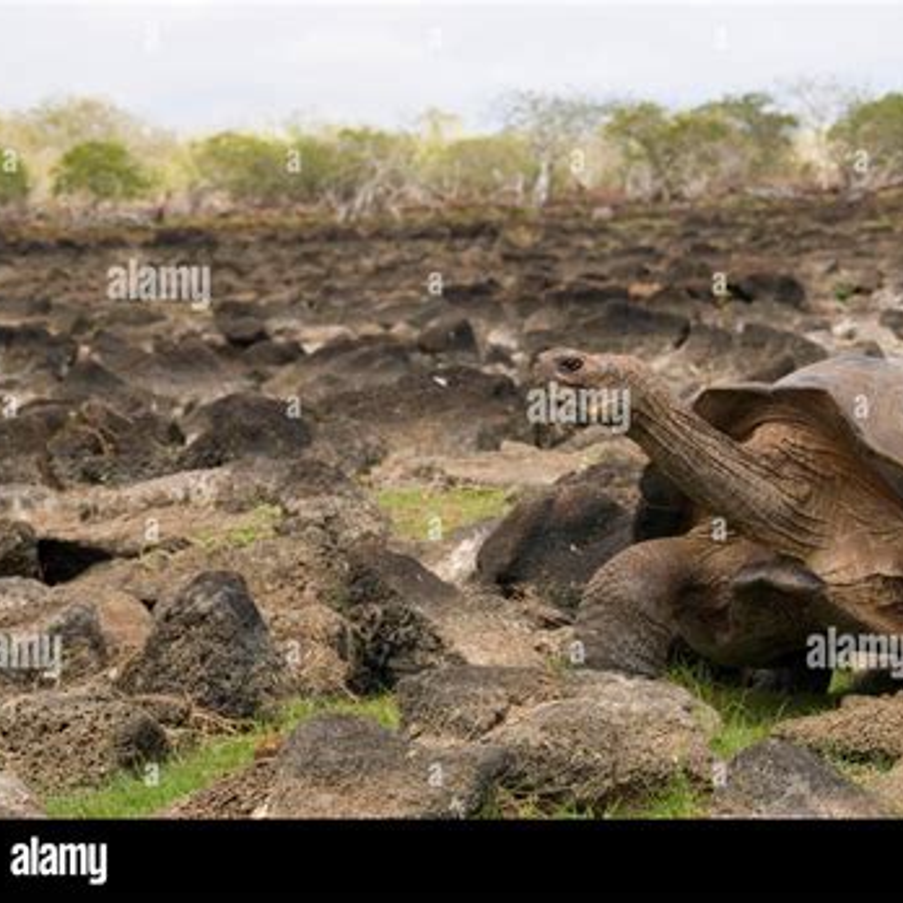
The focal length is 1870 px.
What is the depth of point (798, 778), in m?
4.070
